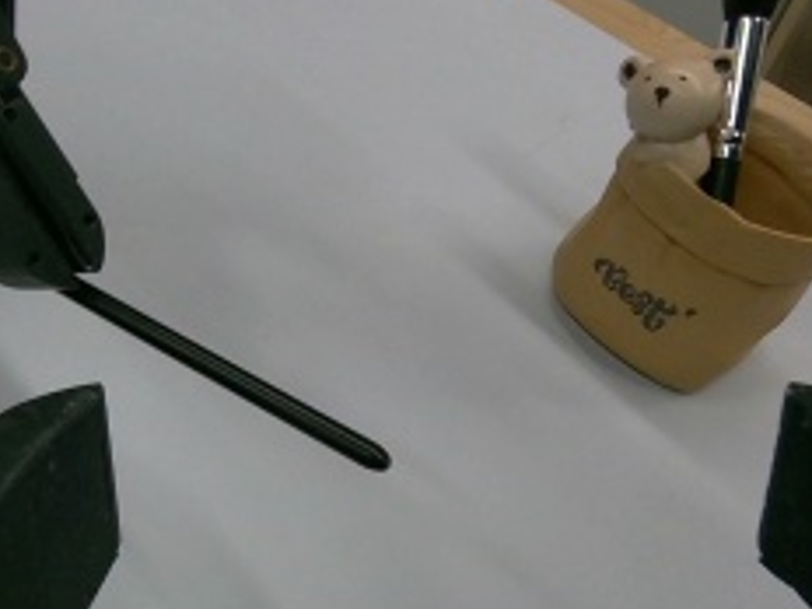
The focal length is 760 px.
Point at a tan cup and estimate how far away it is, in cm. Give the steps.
Pixel: (684, 274)
Opposite edges: (618, 356), (790, 127)
Span in the image = √((790 − 618)² + (356 − 127)²) = 286 px
Physical span ≈ 9.8 cm
Depth = focal length × physical span ÷ span in the image = 760 × 9.8 ÷ 286 = 26.0 cm
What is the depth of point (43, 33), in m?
0.377
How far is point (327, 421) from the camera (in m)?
0.161
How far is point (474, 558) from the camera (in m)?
0.228
